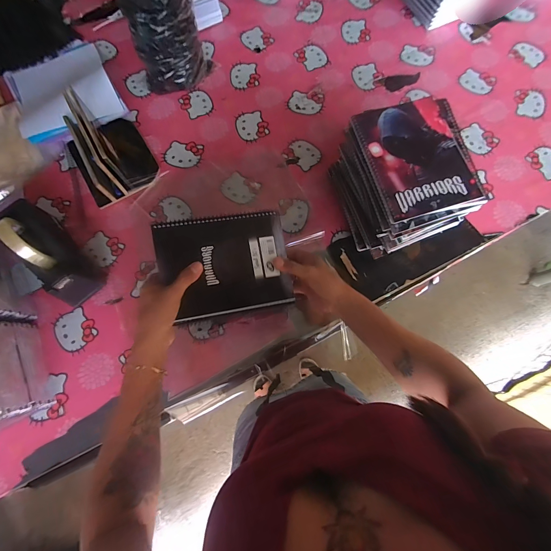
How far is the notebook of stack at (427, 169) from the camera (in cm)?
47.0
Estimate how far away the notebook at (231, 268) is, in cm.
46.0
